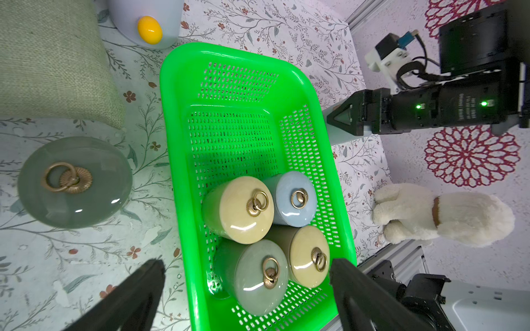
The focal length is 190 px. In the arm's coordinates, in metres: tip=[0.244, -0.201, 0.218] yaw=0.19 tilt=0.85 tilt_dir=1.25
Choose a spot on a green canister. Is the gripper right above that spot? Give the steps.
Green canister: pixel (251, 268)
Spot straight below the gripper: (199, 241)
Offset right in the image ≈ 0.062 m
Offset up in the image ≈ -0.031 m
Image right, in the arm's axes = (cos(yaw), sin(yaw)) = (cos(0.19), sin(0.19)) = (0.982, 0.189)
Image up, in the arm's axes = (-sin(yaw), cos(yaw)) = (-0.189, 0.982)
Move = offset right * image right + offset up * image up = 0.062 * (0.982, 0.189) + (-0.031) * (-0.189, 0.982) = (0.067, -0.019) m
Target = tip + move = (0.244, -0.201) + (0.067, -0.019) = (0.311, -0.220) m
Distance to move = sqrt(0.067^2 + (-0.019)^2) = 0.070 m
Lined up (within 0.02 m)? 0.070 >= 0.02, so no
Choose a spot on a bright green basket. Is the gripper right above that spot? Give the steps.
Bright green basket: pixel (245, 125)
Spot straight below the gripper: (199, 241)
Offset right in the image ≈ 0.097 m
Offset up in the image ≈ 0.181 m
Image right, in the arm's axes = (cos(yaw), sin(yaw)) = (cos(0.19), sin(0.19)) = (0.982, 0.189)
Image up, in the arm's axes = (-sin(yaw), cos(yaw)) = (-0.189, 0.982)
Move = offset right * image right + offset up * image up = 0.097 * (0.982, 0.189) + 0.181 * (-0.189, 0.982) = (0.061, 0.196) m
Target = tip + move = (0.244, -0.201) + (0.061, 0.196) = (0.305, -0.005) m
Distance to move = sqrt(0.061^2 + 0.196^2) = 0.205 m
Lined up (within 0.02 m)? 0.205 >= 0.02, so no
